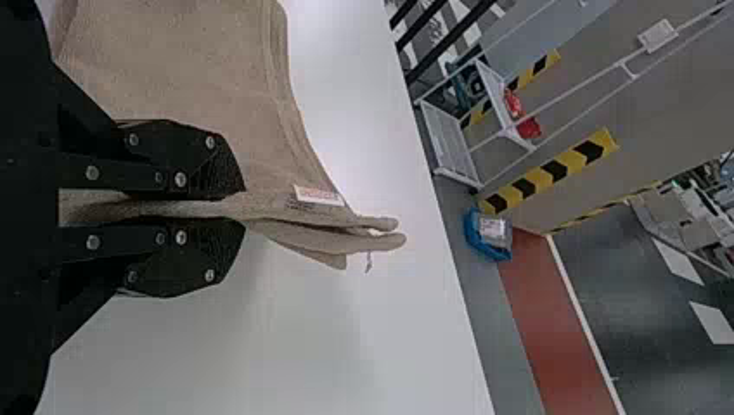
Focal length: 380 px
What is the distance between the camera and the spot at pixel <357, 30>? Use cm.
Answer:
56.7 centimeters
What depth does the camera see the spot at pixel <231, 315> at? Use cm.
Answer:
25.1 centimeters
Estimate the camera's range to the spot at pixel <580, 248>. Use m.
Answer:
3.281 meters
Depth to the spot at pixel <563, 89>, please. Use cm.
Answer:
207.7 centimeters
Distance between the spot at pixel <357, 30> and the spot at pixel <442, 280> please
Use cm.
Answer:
39.5 centimeters
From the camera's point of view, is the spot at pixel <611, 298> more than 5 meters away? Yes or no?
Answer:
No
